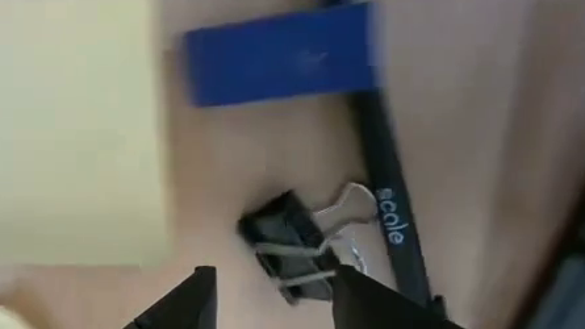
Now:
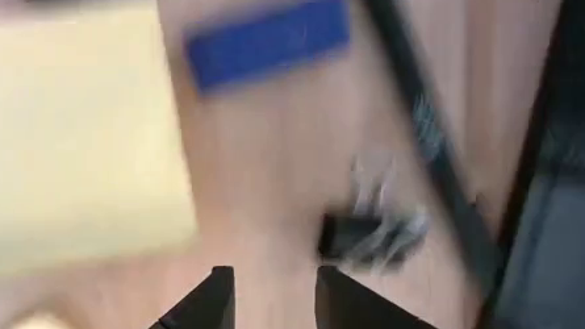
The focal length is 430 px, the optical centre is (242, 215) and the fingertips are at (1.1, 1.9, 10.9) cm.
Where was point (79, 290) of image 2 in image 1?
[44, 288]
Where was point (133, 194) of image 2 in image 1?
[111, 200]
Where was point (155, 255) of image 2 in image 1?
[127, 265]
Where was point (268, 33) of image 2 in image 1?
[278, 49]
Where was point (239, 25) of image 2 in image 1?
[247, 24]
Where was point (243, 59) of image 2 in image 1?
[244, 82]
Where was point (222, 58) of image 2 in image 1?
[221, 73]
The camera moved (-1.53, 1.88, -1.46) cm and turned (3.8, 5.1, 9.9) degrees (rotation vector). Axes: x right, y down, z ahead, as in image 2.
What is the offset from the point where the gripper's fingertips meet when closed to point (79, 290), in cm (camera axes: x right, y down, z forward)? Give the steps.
Same point in image 1: (44, 288)
Lens distortion: small
Corrected for the turn = (44, 288) rotated by (-3.8, -5.1, -9.9) degrees = (11, 360)
Disparity in y = 360 - 290 = 70 px
Pixels from centre = 360 - 215 = 145 px
Depth = (focal length * move down - pixels from centre * move ahead) / disparity = (430 * 1.88 - 145 * (-1.46)) / 70 = (808.4 - (-211.7)) / 70 = 1020.1 / 70 = 14.6 cm
Right of the camera = (x - centre x) * depth / focal length = (79 - 242) * 14.6 / 430 = -5.5 cm
Down from the camera = (y - centre y) * depth / focal length = (290 - 215) * 14.6 / 430 = 2.5 cm
Offset = (right, down, depth) - fingertips = (-5.5, 2.5, 14.6) - (1.1, 1.9, 10.9) = (-6.6, 0.6, 3.7) cm
Between the fingers? no
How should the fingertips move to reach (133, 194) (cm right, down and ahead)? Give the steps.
Same point in image 1: (111, 200)
Lens distortion: small
Corrected for the turn = (111, 200) rotated by (-3.8, -5.1, -9.9) degrees = (70, 255)
Disparity in x = 70 - 133 = -63 px
Pixels from centre = 70 - 242 = -172 px
Depth = (focal length * move right - pixels from centre * move ahead) / disparity = (430 * (-1.53) - (-172) * (-1.46)) / (-63) = (-657.9 - 251.12) / (-63) = -909.02 / (-63) = 14.4 cm
Right of the camera = (x - centre x) * depth / focal length = (133 - 242) * 14.4 / 430 = -3.7 cm
Down from the camera = (y - centre y) * depth / focal length = (194 - 215) * 14.4 / 430 = -0.7 cm
Offset = (right, down, depth) - fingertips = (-3.7, -0.7, 14.4) - (1.1, 1.9, 10.9) = (-4.8, -2.6, 3.5) cm
Between the fingers? no
